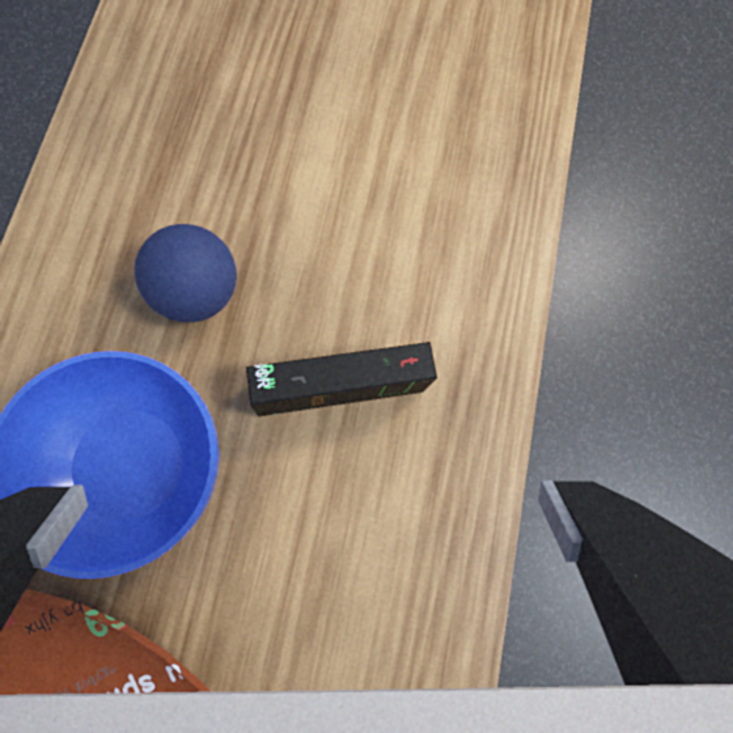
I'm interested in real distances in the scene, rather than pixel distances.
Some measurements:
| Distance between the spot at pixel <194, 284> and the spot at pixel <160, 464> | 8 centimeters |
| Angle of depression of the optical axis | 76° |
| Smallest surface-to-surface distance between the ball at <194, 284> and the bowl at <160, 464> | 2 centimeters |
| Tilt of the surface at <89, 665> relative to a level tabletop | 20° |
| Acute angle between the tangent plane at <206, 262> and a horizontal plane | 34° |
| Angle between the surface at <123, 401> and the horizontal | 35° |
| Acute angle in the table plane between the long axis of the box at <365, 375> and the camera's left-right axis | 9° |
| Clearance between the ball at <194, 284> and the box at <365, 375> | 3 centimeters |
